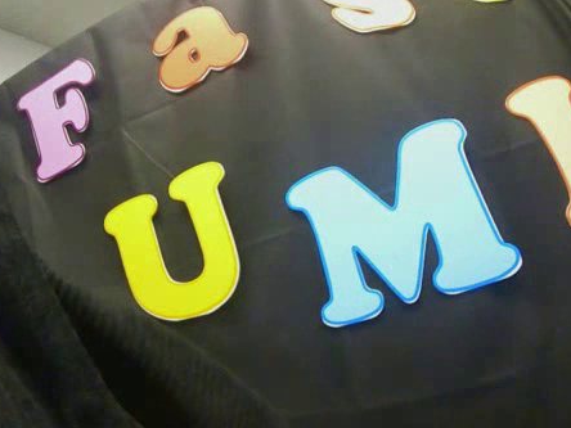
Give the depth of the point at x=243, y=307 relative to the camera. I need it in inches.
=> 26.8in
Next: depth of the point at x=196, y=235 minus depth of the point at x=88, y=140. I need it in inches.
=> -5.3in
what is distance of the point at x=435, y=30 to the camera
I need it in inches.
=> 27.5in
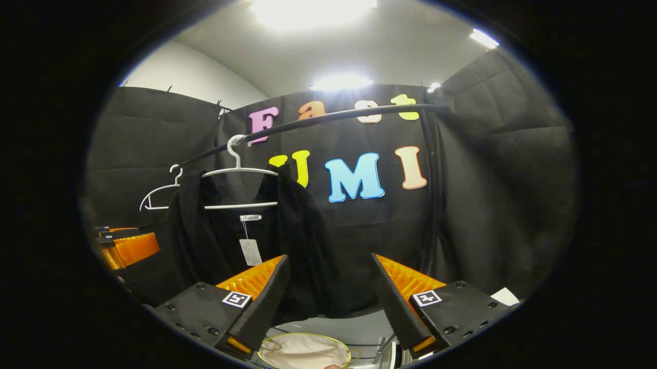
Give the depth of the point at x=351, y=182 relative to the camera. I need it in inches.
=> 37.8in
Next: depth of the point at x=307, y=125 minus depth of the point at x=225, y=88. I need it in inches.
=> -53.1in
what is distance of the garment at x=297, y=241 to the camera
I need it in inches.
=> 14.9in
